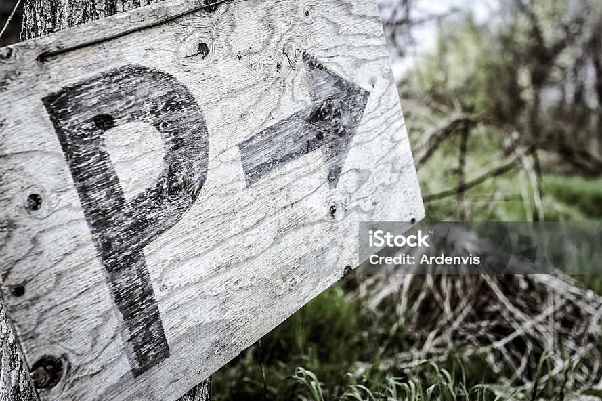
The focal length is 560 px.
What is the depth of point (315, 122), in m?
0.772
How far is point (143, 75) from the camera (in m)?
0.644
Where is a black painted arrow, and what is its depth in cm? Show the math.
Pixel: (309, 126)
Edge pixels: (245, 180), (360, 87)
Span in the image = sqrt((360 - 245)^2 + (180 - 87)^2) = 148 px
Real span: about 20.6 cm
Depth = focal length * real span / span in the image = 560 * 20.6 / 148 = 77.9 cm
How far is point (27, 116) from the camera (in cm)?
57.9
